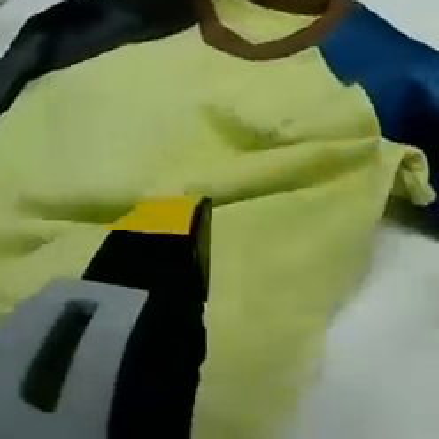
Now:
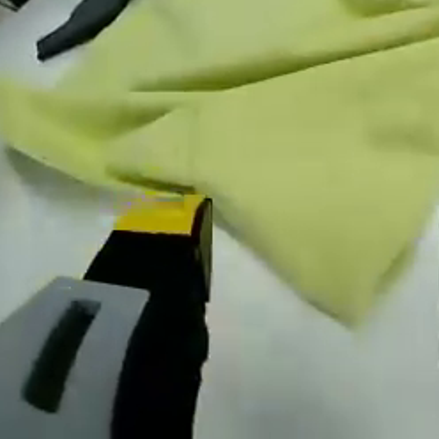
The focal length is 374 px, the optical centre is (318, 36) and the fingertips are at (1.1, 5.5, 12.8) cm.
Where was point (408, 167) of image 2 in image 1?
[277, 331]
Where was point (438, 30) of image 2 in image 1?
[316, 174]
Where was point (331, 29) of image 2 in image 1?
[214, 154]
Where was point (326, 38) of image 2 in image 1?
[207, 167]
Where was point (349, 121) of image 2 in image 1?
[226, 276]
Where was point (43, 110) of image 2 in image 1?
out of view
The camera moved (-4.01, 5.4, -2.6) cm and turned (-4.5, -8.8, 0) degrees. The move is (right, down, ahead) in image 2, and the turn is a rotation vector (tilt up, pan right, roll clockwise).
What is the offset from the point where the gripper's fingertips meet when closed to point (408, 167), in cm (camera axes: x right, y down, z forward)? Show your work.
Same point in image 1: (277, 331)
Lens distortion: too large to triangulate
Estimated depth ≈ 15.8 cm
Right of the camera ≈ 4.0 cm
Down from the camera ≈ 5.9 cm
Offset = (right, down, depth) − fingertips = (4.0, 5.9, 15.8) − (1.1, 5.5, 12.8) = (2.9, 0.4, 3.0) cm
Between the fingers? no
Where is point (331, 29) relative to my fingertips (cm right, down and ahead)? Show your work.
Same point in image 1: (214, 154)
Lens distortion: too large to triangulate
Estimated depth ≈ 21.3 cm
Right of the camera = (x − centre x) × depth / focal length = (331 − 318) × 21.3 / 374 = 0.7 cm
Down from the camera = (y − centre y) × depth / focal length = (29 − 36) × 21.3 / 374 = -0.4 cm
Offset = (right, down, depth) − fingertips = (0.7, -0.4, 21.3) − (1.1, 5.5, 12.8) = (-0.4, -5.9, 8.5) cm
Between the fingers? no
